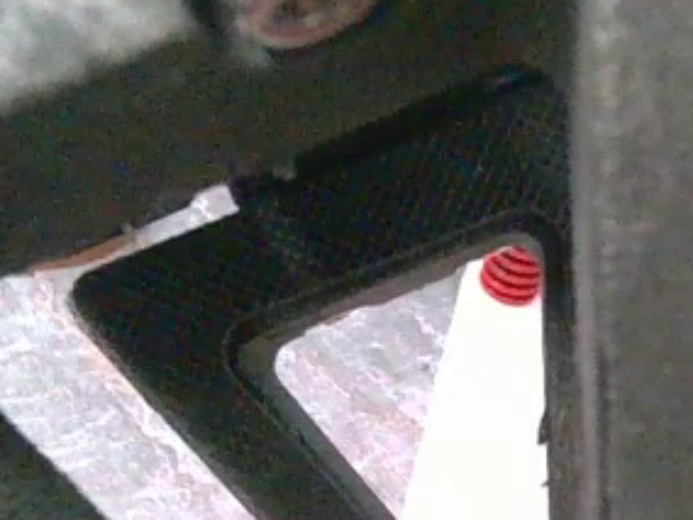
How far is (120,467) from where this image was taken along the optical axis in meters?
0.359

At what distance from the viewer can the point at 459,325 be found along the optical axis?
1.388 ft

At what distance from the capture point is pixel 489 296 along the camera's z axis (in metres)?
0.436

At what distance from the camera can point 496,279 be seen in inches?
17.11

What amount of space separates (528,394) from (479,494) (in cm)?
5.8

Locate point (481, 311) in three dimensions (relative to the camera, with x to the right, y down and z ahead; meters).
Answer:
(0.062, 0.023, 0.429)

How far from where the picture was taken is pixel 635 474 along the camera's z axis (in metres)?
0.043

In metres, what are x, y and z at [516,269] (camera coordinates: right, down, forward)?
(0.077, 0.004, 0.425)

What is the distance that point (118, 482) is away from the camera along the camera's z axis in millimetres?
354

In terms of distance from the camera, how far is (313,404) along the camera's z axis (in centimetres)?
39.3

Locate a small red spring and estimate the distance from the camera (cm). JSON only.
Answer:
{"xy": [511, 274], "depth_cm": 42.8}

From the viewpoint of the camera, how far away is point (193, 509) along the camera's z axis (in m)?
0.349
